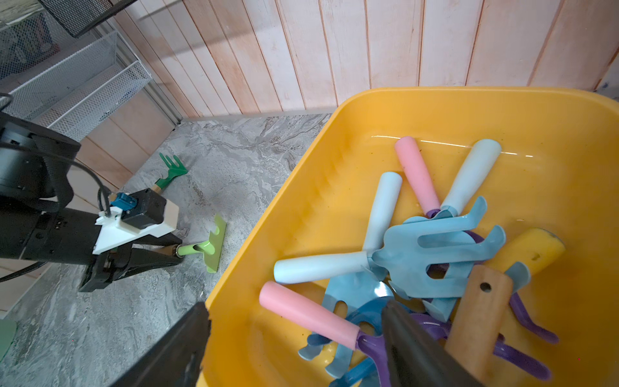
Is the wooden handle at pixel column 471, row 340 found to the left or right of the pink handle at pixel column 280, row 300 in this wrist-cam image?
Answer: right
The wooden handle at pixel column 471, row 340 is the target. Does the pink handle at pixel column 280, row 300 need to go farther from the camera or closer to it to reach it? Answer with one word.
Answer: closer
